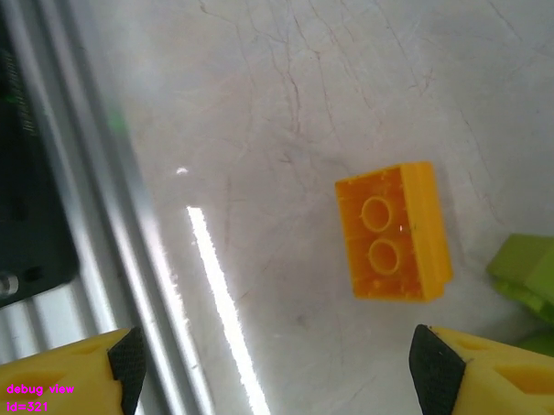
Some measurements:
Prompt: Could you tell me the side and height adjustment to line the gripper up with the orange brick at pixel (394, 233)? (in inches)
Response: 1.7 inches right, then 0.4 inches up.

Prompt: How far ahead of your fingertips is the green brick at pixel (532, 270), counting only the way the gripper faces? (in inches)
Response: About 1.2 inches.

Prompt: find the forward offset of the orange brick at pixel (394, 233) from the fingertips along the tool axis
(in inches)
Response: About 1.7 inches.

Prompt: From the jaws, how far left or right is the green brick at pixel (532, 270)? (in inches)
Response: 3.4 inches right.

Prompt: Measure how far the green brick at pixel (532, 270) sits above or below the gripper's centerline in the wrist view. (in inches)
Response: 0.1 inches up.

